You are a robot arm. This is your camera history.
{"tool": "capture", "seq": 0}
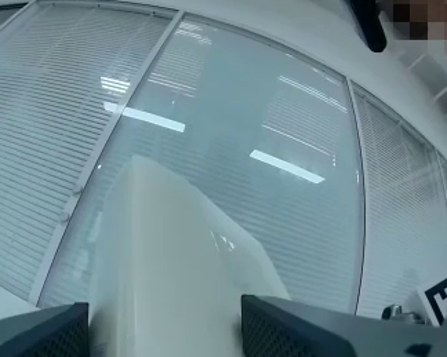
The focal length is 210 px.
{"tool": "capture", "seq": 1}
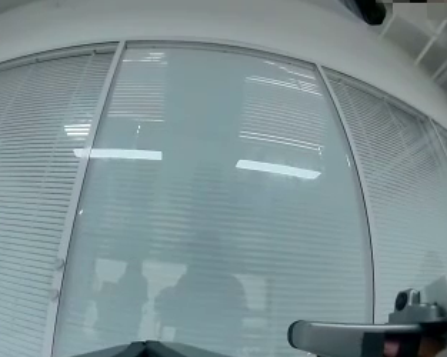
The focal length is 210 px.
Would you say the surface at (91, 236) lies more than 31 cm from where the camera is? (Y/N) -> Y
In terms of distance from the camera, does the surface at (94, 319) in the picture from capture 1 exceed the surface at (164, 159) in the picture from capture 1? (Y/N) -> N
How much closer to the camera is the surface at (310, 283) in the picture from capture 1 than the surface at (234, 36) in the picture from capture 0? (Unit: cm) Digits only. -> 41.2
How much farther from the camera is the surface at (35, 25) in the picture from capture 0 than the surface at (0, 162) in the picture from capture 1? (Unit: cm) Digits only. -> 16.6
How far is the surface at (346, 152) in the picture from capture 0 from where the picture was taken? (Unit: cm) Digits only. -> 96.1
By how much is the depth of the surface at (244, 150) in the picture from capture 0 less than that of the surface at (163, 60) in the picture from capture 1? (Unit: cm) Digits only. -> 23.9
